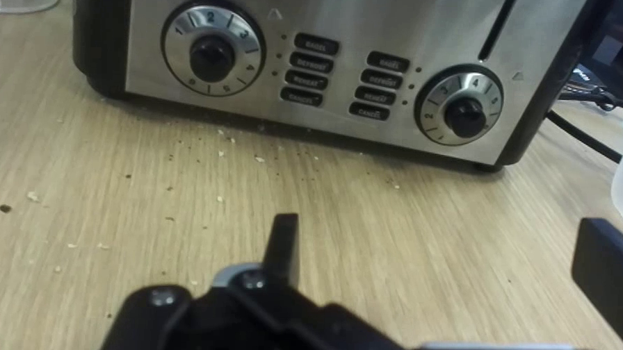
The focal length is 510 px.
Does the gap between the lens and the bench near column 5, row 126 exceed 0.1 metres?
yes
